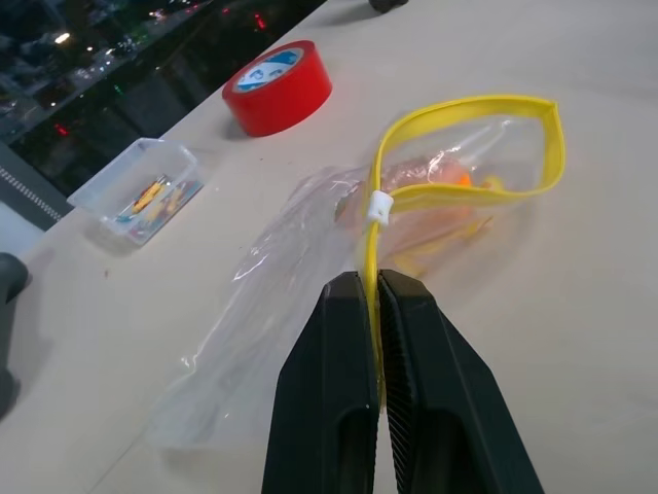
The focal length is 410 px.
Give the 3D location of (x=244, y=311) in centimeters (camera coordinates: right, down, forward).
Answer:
(-4.9, 3.4, 23.5)

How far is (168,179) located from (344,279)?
1.197 ft

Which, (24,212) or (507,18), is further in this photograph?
(24,212)

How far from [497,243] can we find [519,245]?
10 mm

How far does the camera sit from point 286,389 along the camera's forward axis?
0.06m

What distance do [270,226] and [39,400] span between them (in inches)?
7.48

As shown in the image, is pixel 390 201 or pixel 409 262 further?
pixel 409 262

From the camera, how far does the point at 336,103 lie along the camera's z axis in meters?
0.39

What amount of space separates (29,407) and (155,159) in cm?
26.7

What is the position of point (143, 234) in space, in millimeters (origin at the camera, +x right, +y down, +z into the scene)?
(-162, -16, 356)

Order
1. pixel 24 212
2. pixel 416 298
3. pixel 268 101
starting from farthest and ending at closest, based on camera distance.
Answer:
pixel 24 212, pixel 268 101, pixel 416 298

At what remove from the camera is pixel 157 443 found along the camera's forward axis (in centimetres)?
19.9

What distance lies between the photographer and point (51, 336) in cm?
31.5

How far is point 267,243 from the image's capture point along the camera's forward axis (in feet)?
0.88

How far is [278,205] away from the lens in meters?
0.30

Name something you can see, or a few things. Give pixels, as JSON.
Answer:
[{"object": "clear bag", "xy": [307, 268]}]

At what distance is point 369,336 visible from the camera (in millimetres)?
70

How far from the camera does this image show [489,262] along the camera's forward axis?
0.19 meters
